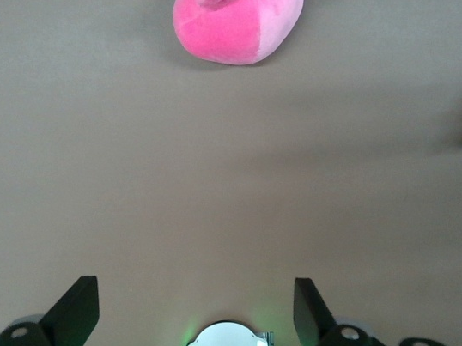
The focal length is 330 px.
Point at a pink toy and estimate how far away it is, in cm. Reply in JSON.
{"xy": [237, 15], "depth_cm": 39.0}
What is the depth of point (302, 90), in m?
0.58
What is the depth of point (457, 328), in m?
0.73
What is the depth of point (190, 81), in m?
0.57
